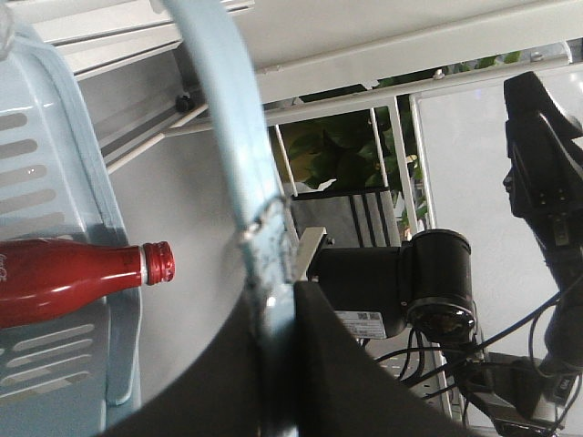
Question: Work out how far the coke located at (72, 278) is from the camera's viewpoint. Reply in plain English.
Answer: I'd say 271 millimeters.

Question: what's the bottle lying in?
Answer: a slotted plastic basket

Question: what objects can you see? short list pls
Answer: red bottle, slotted basket, black robot arm, green leaves

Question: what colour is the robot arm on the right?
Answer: The robot arm on the right is black.

